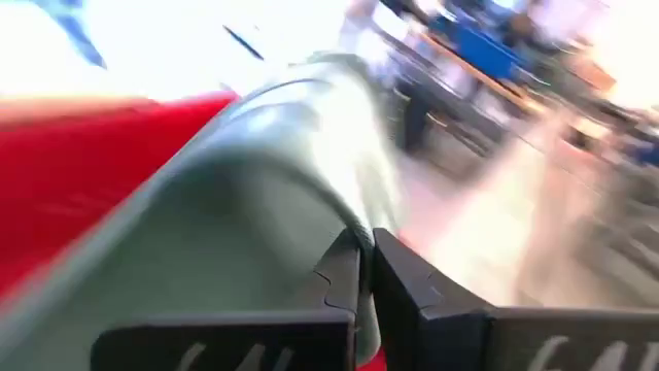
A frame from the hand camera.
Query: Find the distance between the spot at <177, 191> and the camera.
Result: 125 millimeters
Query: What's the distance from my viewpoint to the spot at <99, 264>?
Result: 114 millimeters
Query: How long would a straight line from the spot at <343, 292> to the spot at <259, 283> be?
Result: 80 millimeters
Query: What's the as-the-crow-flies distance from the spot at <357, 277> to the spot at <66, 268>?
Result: 106 millimeters
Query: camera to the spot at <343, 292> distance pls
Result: 65 millimeters
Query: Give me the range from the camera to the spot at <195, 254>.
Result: 129 millimeters
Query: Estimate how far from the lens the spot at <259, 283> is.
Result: 136 millimeters
